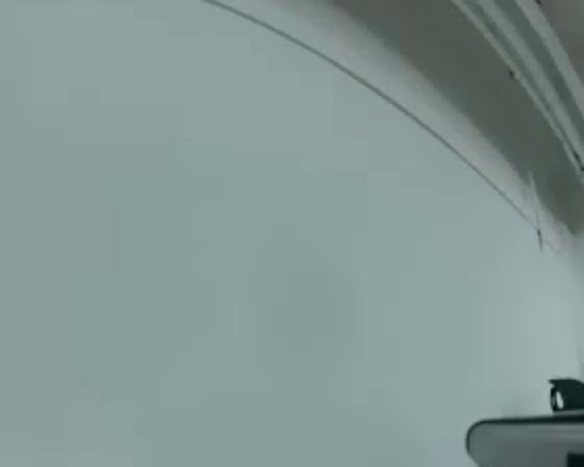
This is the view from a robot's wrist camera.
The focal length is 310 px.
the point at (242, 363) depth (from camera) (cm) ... 59
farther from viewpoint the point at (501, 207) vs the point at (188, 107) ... point at (501, 207)
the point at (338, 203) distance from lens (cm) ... 90
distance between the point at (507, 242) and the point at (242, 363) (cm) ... 165
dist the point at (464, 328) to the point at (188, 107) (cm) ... 115
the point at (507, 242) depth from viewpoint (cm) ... 158
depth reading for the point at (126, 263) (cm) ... 55
